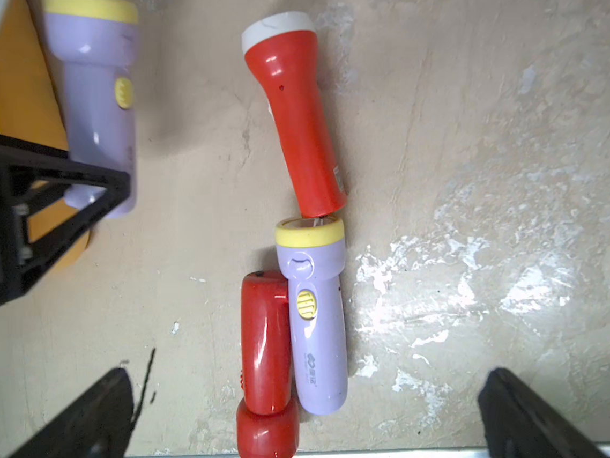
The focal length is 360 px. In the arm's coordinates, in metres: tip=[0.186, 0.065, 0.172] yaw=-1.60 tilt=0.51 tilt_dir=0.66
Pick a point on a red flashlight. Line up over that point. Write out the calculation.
Red flashlight: pixel (281, 41)
Going straight down, the gripper lands at: (391, 249)
Offset right in the image ~ -0.059 m
Offset up in the image ~ 0.121 m
Image right, in the arm's axes = (cos(yaw), sin(yaw)) = (cos(-1.60), sin(-1.60)) = (-0.029, -1.000)
Image up, in the arm's axes = (-sin(yaw), cos(yaw)) = (1.000, -0.029)
Move = offset right * image right + offset up * image up = -0.059 * (-0.029, -1.000) + 0.121 * (1.000, -0.029) = (0.123, 0.055) m
Target = tip + move = (0.186, 0.065) + (0.123, 0.055) = (0.309, 0.120) m
Distance to move = sqrt(0.123**2 + 0.055**2) = 0.135 m
Lined up before the move (within 0.02 m)? 0.135 >= 0.02, so no
